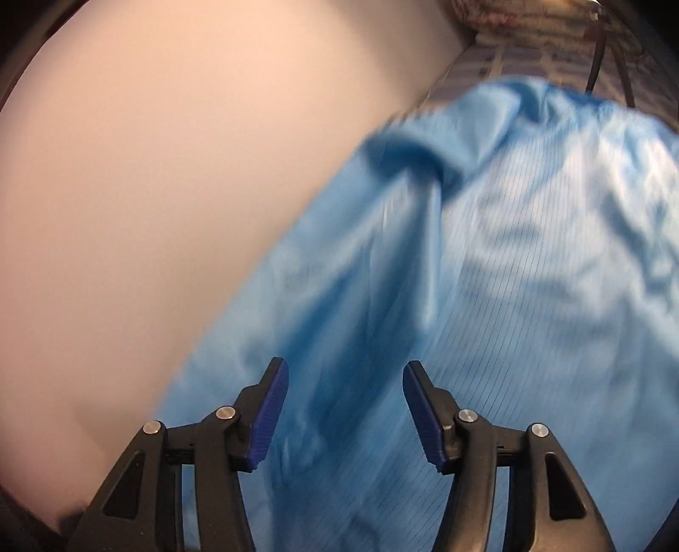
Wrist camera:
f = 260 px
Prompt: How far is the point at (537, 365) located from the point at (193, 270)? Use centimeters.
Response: Approximately 28.8 cm.

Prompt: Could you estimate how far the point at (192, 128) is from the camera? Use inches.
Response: Somewhere near 7.0 in.

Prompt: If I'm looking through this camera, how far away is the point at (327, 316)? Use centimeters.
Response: Maybe 21.7 cm.

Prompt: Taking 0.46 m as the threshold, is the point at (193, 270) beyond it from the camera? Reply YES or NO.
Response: NO.

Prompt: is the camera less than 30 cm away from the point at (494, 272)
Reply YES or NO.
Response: YES.

